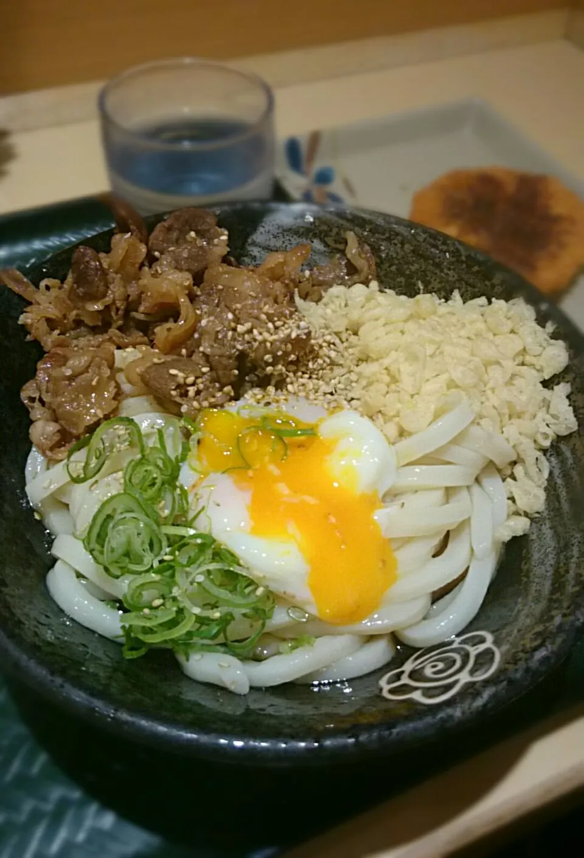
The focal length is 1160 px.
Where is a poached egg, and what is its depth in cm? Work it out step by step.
Pixel: (298, 501)
Edges: (213, 408), (381, 601)
Span in pixels = sqrt((381 - 213)^2 + (601 - 408)^2) = 256 px
Physical span ≈ 7.5 cm
Distance from the camera = focal length * physical span / span in pixels = 1160 * 7.5 / 256 = 34.0 cm
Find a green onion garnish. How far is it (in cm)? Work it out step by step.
Pixel: (167, 555)
Edges: (98, 428), (222, 651)
Span in pixels = sqrt((222 - 98)^2 + (651 - 428)^2) = 255 px
Physical span ≈ 7.2 cm
Distance from the camera = focal length * physical span / span in pixels = 1160 * 7.2 / 255 = 32.8 cm
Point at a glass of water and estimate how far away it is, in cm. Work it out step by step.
Pixel: (188, 134)
Edges: (102, 130), (274, 140)
Span in pixels = sqrt((274 - 102)^2 + (140 - 130)^2) = 172 px
Physical span ≈ 8.0 cm
Distance from the camera = focal length * physical span / span in pixels = 1160 * 8.0 / 172 = 54.0 cm
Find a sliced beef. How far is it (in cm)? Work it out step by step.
Pixel: (70, 396)
Edges: (39, 448), (104, 342)
Span in pixels = sqrt((104 - 39)^2 + (448 - 342)^2) = 124 px
Physical span ≈ 3.9 cm
Distance from the camera = focal length * physical span / span in pixels = 1160 * 3.9 / 124 = 36.5 cm
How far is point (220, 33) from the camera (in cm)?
64.6
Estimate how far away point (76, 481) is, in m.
0.346
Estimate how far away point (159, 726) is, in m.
0.286
